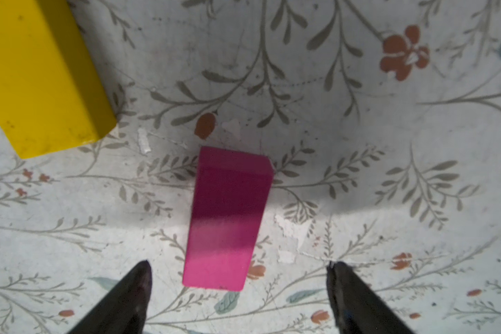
required jaw opening for the longer magenta block located at <234, 176> ... 28 mm
the longer magenta block located at <234, 176> range from camera ... 89 mm
the longer magenta block located at <234, 176> len ... 63 mm
